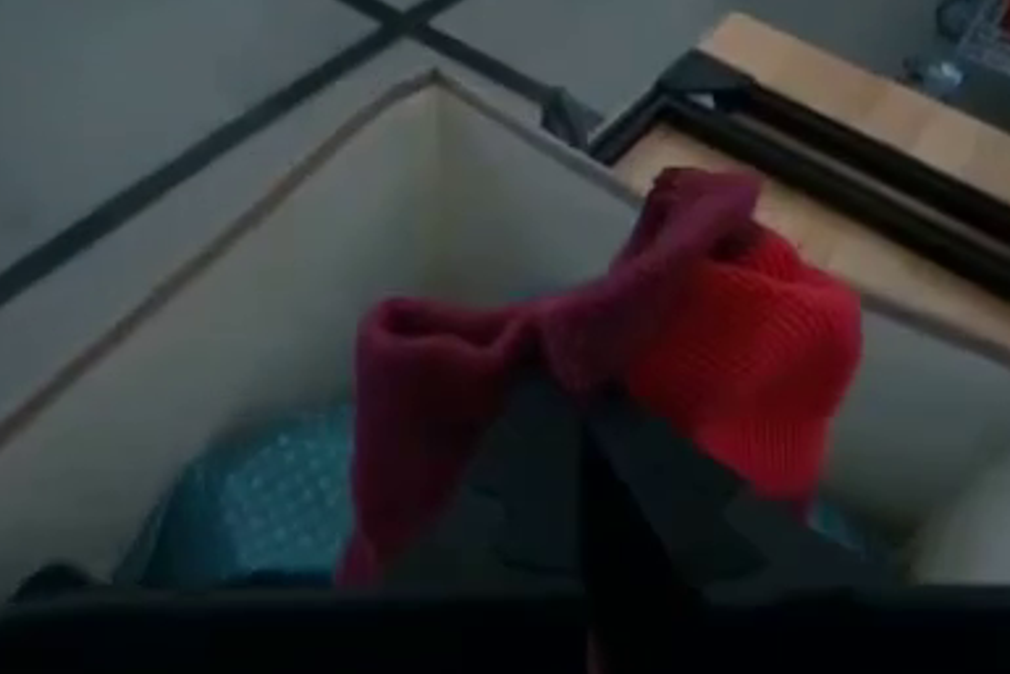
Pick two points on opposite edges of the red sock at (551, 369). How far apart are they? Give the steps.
Physical size ~ 6.0 cm
Edge pixels: (358, 406), (855, 313)
Apparent size = sqrt((855 - 358)**2 + (406 - 313)**2) = 506 px
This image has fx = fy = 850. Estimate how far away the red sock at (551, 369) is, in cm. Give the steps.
Distance = focal length * physical size / apparent size = 850 * 6.0 / 506 = 10.1 cm
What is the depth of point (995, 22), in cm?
173.9
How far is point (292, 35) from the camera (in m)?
1.922
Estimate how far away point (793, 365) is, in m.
0.096
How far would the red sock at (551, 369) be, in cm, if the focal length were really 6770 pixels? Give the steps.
Distance = focal length * physical size / apparent size = 6770 * 6.0 / 506 = 80.3 cm
